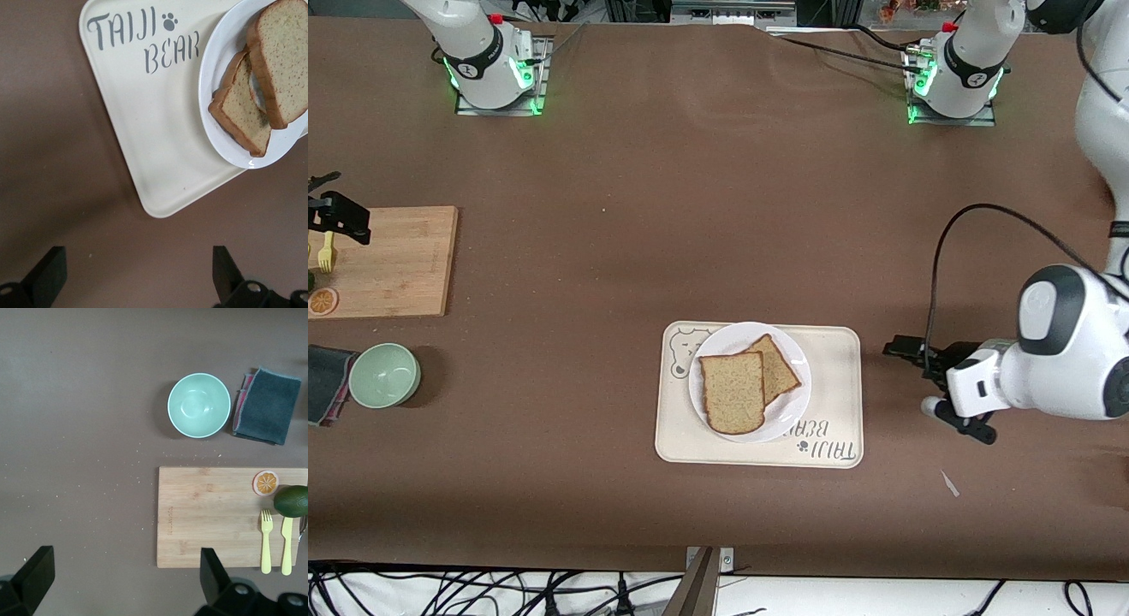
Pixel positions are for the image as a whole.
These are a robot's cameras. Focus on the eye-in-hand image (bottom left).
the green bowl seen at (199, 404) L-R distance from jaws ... Right by 12 centimeters.
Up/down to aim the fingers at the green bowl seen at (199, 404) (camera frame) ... Up.
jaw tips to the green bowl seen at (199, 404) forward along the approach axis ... 36 centimeters.
